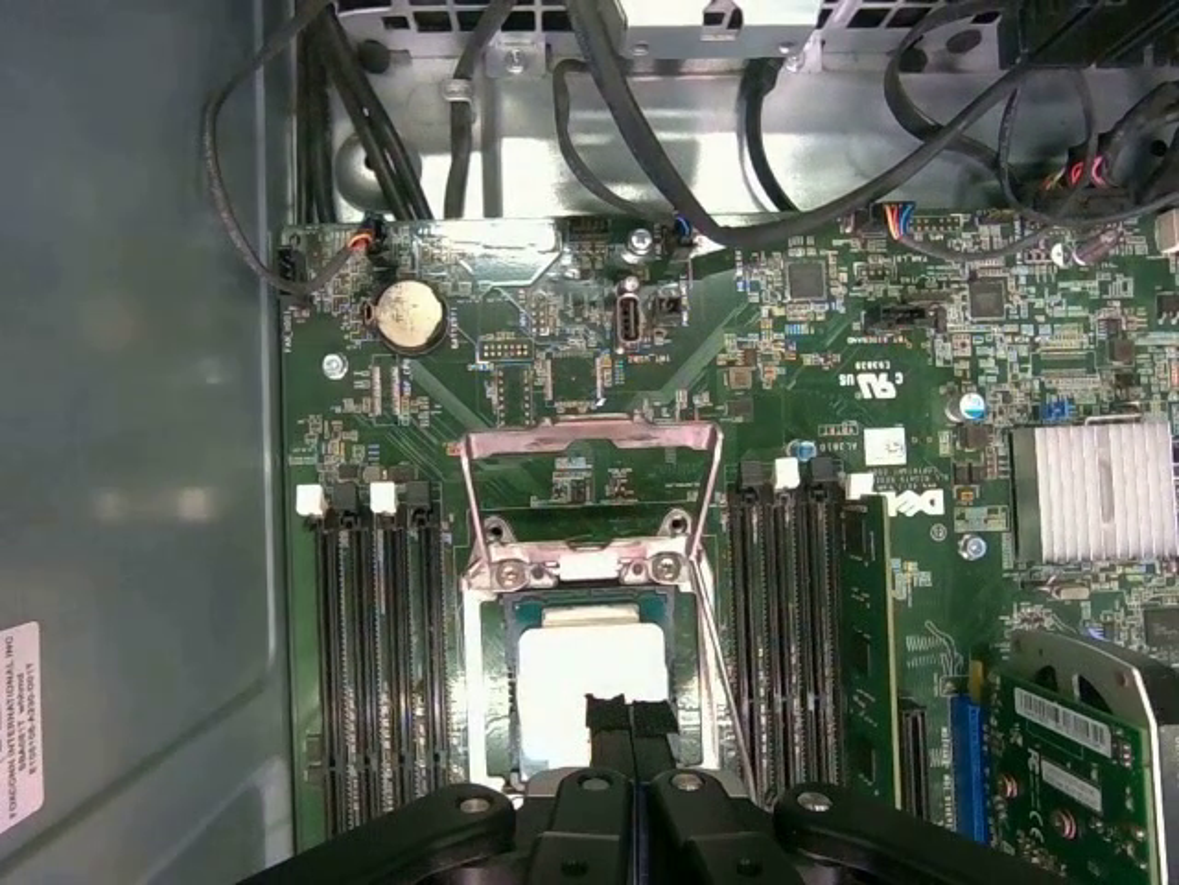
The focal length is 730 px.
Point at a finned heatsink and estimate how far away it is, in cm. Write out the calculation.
Location: (1095, 483)
Endpoints: (1091, 424), (1099, 560)
Size in the image = √((1099 − 1091)² + (560 − 424)²) = 136 px
True size ≈ 4.2 cm
Depth = focal length × true size ÷ size in the image = 730 × 4.2 ÷ 136 = 22.5 cm
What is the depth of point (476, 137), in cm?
24.2
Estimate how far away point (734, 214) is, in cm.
23.5
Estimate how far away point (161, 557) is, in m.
0.158
